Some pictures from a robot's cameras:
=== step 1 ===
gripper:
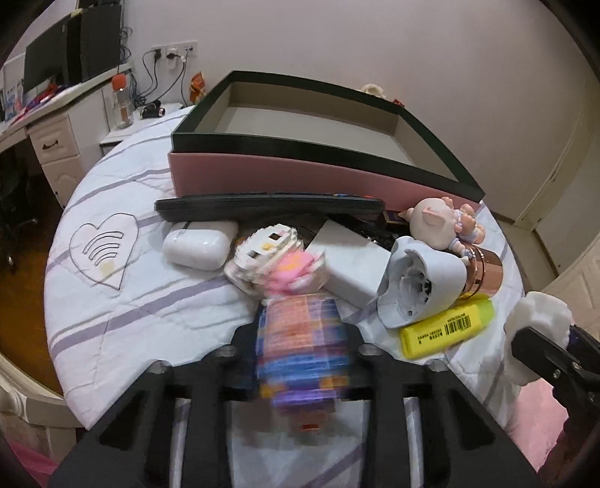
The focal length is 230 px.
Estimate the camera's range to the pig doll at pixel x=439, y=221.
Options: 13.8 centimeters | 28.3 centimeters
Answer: 13.8 centimeters
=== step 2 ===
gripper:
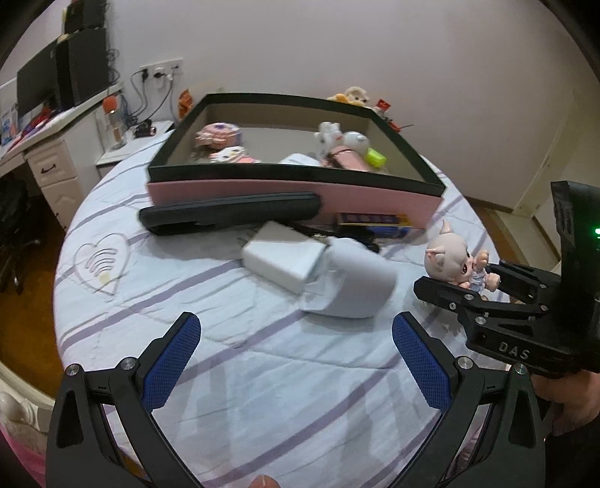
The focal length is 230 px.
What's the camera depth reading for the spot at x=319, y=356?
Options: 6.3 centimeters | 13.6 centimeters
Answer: 13.6 centimeters
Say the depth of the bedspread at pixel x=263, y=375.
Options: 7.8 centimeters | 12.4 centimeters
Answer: 12.4 centimeters
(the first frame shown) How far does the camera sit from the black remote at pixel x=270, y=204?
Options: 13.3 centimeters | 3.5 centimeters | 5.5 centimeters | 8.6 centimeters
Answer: 13.3 centimeters
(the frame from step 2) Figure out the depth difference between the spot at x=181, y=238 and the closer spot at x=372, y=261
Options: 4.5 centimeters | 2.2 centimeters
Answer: 4.5 centimeters
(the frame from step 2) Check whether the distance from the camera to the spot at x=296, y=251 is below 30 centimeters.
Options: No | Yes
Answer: Yes
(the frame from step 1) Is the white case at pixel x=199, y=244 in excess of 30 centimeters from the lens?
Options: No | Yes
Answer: No
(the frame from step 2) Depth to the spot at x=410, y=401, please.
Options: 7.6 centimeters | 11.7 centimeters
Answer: 11.7 centimeters
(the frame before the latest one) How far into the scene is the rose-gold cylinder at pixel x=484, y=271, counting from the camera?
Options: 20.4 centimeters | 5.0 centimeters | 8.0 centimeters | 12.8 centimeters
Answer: 12.8 centimeters
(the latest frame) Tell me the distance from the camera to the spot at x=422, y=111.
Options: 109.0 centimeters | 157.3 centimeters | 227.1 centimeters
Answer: 109.0 centimeters
